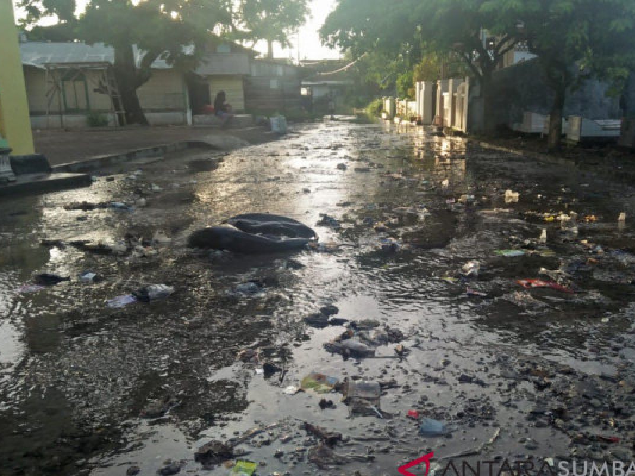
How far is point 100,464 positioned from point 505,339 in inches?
87.2

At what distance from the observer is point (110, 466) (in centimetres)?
231

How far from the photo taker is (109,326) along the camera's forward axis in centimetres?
376

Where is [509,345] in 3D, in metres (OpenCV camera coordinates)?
(1.07, 0.60, 3.32)

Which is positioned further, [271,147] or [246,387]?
[271,147]

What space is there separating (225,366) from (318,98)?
2213 inches

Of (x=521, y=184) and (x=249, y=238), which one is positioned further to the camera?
(x=521, y=184)

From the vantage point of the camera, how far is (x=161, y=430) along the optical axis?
2560mm

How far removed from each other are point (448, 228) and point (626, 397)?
12.6 ft

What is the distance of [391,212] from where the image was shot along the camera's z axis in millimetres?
7406

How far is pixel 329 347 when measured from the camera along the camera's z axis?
132 inches

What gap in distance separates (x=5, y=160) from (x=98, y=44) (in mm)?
25100

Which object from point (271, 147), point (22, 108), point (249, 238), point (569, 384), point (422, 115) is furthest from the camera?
point (422, 115)

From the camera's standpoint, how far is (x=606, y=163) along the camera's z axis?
37.8 feet

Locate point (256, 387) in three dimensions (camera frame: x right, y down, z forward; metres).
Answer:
(-0.30, 0.73, 2.92)

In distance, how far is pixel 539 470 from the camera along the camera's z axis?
2.22m

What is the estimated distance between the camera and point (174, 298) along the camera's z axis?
4.27 metres

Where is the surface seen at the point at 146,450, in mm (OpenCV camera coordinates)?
(-684, 847, 2416)

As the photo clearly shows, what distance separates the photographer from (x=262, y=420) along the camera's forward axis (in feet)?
8.58

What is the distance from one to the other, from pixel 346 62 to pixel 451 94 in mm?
43207

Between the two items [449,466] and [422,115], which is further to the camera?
[422,115]

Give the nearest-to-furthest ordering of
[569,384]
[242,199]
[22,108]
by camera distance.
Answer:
[569,384], [242,199], [22,108]

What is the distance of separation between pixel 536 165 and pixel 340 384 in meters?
11.0
